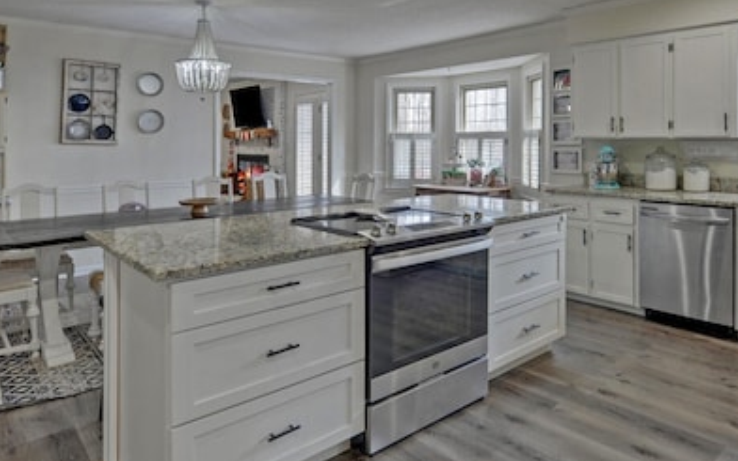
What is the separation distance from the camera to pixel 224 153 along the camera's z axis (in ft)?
30.1

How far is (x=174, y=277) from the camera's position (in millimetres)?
1805

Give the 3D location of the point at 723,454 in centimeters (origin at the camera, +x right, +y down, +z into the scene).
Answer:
(146, 92, 224)

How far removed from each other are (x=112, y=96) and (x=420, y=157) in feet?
10.8

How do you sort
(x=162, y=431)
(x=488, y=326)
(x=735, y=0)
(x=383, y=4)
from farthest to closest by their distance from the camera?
(x=383, y=4) → (x=735, y=0) → (x=488, y=326) → (x=162, y=431)

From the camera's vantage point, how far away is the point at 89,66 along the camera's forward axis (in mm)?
5594

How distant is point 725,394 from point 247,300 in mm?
2434

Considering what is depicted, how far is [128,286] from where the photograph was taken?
217 cm

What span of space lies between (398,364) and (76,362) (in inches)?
83.7

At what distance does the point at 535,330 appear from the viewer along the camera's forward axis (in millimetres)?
3234

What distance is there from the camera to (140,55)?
585cm

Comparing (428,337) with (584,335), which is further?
(584,335)

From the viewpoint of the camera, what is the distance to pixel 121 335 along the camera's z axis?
2.28m

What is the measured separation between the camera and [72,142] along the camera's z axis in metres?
5.62

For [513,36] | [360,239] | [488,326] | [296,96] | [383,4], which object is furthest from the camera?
[296,96]

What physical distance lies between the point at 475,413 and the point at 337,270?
3.53ft

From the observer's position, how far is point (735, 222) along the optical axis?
3.40 meters

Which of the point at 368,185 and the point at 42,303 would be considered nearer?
the point at 42,303

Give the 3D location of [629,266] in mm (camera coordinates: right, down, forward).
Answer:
(1935, 265, 4035)

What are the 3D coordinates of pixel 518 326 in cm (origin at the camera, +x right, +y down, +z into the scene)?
(84, 53, 310)

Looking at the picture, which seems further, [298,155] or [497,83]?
[298,155]

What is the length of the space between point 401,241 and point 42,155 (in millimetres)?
4445

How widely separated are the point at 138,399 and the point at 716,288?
3383 mm
